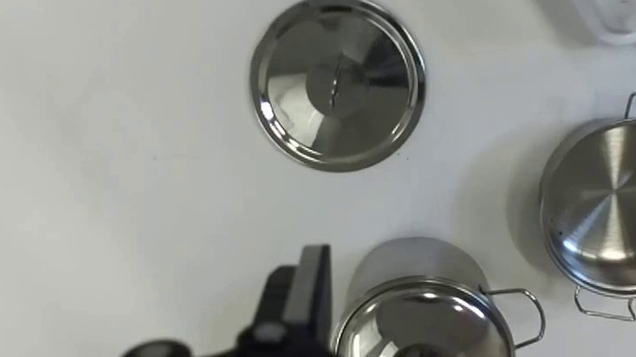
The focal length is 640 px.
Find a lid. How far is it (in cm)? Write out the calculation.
Location: (337, 70)
Opposite edges: (271, 24), (402, 142)
Size in the image = sqrt((402 - 271)^2 + (142 - 24)^2) = 176 px
Physical size: about 9.9 cm
Distance = focal length * physical size / size in the image = 640 * 9.9 / 176 = 36.0 cm
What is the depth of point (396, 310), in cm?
33.5
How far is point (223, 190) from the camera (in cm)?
38.8
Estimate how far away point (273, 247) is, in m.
0.397
